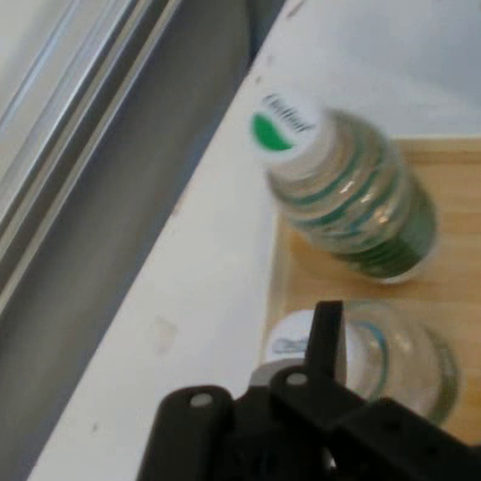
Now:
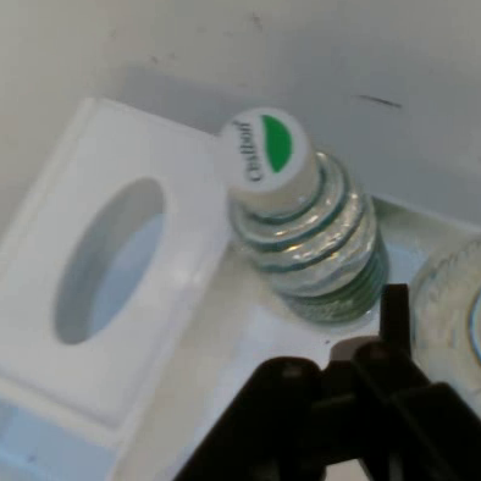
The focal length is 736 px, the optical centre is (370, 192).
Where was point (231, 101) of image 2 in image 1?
out of view
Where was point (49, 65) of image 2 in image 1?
out of view
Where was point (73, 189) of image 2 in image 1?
out of view
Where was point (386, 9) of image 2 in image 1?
out of view
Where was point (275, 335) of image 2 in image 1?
out of view
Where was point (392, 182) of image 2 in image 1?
out of view
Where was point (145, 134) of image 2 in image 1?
out of view
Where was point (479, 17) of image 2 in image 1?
out of view
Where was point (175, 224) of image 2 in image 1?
out of view
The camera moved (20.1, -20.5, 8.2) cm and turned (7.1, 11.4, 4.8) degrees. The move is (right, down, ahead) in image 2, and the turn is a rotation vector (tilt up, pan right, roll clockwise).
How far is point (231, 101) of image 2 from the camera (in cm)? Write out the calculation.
In image 1: out of view, so can't triangulate
Depth: about 48.0 cm
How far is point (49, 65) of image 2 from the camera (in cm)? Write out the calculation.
In image 1: out of view, so can't triangulate
Depth: about 50.9 cm
